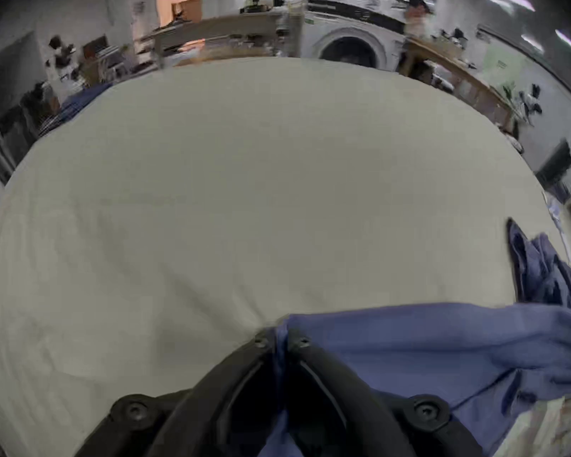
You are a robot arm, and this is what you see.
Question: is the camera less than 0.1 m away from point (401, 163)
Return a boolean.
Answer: False

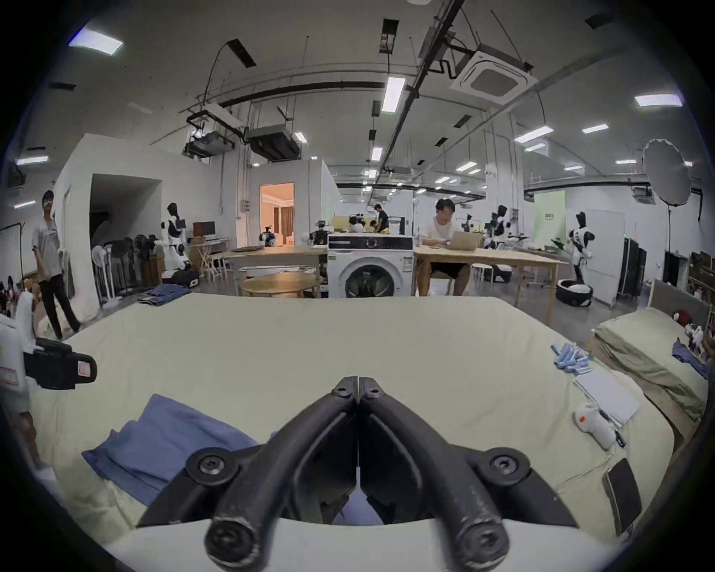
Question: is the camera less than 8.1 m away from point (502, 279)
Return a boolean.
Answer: True

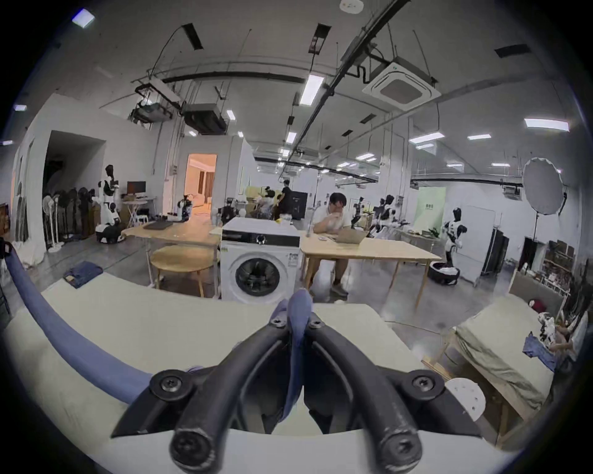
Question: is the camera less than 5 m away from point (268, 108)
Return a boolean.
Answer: False

